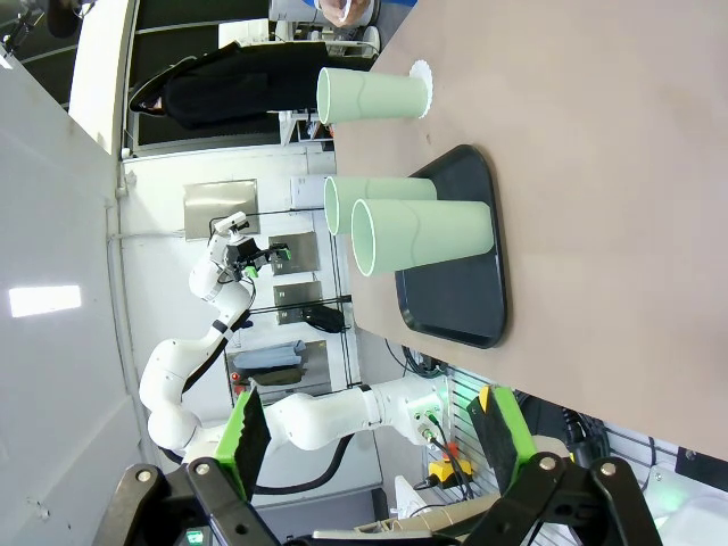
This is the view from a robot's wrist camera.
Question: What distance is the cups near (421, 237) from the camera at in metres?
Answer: 0.4 meters

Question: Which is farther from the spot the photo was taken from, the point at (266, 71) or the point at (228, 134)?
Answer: the point at (228, 134)

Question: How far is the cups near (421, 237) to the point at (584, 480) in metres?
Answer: 0.4 meters

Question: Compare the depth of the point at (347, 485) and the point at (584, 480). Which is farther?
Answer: the point at (347, 485)

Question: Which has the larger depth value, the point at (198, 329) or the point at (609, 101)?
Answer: the point at (198, 329)

